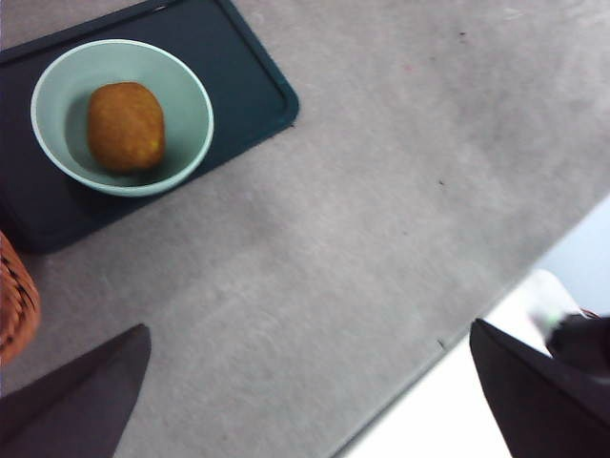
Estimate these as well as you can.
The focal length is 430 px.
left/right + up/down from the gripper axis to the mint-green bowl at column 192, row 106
To line the gripper up with the mint-green bowl at column 192, row 106 in its own frame, it should move 9.8 cm to the left and 4.1 cm up.

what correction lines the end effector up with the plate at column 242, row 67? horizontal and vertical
The offset is 6.8 cm to the left and 7.1 cm up.

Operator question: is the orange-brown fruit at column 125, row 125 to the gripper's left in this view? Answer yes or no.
yes

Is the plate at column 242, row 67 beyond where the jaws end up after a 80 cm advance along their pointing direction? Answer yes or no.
no

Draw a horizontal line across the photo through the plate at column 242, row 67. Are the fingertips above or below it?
The fingertips appear below the plate at column 242, row 67 in the photo.

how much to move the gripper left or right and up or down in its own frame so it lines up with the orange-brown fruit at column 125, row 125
The in-plane displacement from the gripper axis to the orange-brown fruit at column 125, row 125 amounts to 14.0 cm to the left and 3.0 cm up.

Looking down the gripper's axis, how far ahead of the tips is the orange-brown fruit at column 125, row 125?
Roughly 22.5 cm.

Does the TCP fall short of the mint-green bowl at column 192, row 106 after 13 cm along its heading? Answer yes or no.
yes

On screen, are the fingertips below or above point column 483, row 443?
The fingertips appear above point column 483, row 443 in the picture.

